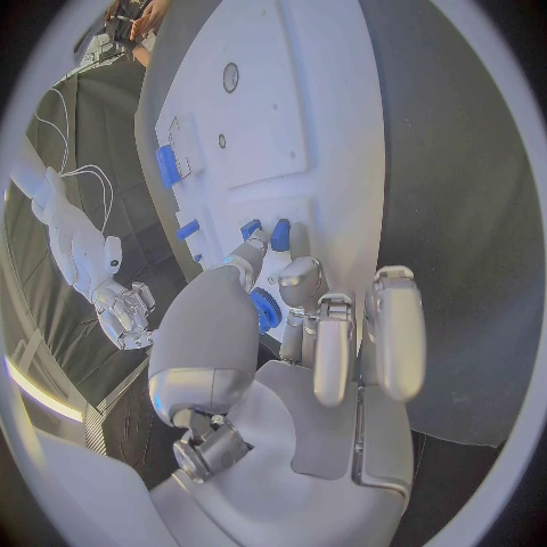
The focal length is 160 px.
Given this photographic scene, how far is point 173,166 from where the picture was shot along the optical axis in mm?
219

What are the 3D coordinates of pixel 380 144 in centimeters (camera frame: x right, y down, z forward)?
(6.1, -6.2, 6.7)

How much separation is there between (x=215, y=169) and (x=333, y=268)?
6.22 inches

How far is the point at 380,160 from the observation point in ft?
0.236

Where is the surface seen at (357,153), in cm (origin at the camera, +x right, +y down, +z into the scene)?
(5.0, -6.1, 7.8)

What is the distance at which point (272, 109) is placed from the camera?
0.291 ft

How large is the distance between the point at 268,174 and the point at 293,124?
4.0cm

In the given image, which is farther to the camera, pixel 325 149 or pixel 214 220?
pixel 214 220

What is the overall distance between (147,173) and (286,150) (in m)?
0.692

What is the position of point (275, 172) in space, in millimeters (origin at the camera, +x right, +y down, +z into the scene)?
(-1, -65, 114)

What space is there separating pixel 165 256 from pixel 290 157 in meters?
1.328

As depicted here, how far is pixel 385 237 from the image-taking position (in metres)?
0.093

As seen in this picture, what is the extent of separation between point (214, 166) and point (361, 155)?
0.159 metres

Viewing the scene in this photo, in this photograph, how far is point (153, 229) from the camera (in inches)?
38.26

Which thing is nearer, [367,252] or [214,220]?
[367,252]

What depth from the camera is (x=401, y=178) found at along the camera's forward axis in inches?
2.76

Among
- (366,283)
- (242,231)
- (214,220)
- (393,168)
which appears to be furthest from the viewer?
(214,220)

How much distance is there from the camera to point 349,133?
2.94 inches

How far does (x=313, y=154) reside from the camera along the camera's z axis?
0.310 ft

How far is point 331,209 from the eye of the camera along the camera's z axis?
106 mm

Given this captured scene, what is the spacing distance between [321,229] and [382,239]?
0.047 meters

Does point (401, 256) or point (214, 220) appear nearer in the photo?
point (401, 256)

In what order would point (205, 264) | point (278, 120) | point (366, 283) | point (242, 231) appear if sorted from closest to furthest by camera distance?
point (278, 120), point (366, 283), point (242, 231), point (205, 264)
